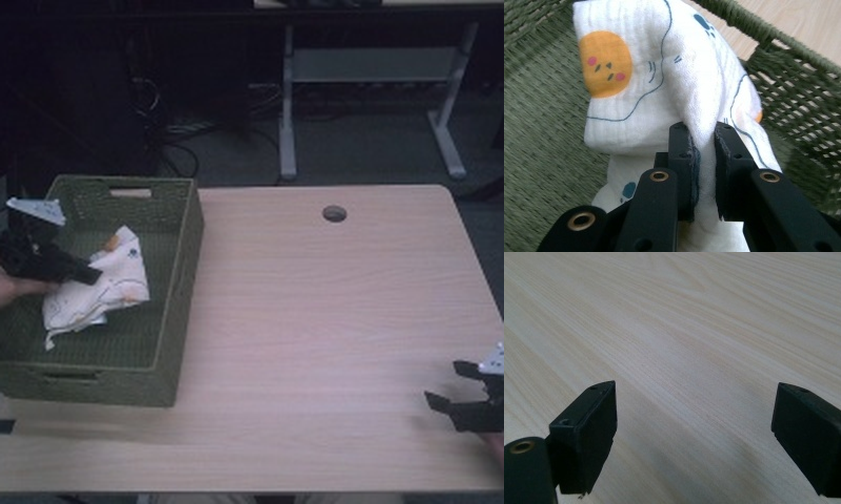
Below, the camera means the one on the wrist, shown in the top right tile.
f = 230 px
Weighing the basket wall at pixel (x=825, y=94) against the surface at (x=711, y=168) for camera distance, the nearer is the surface at (x=711, y=168).
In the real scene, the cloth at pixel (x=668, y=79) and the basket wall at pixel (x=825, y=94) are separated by 141 mm, point to point.
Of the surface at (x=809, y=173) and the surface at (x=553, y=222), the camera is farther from the surface at (x=809, y=173).
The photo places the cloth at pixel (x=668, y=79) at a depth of 100 mm.
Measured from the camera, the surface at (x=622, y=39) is 117 mm away.
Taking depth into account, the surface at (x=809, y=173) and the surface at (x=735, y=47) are 179 mm apart.
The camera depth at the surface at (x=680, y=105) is 97 mm.
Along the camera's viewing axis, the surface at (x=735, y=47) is 300 mm out.
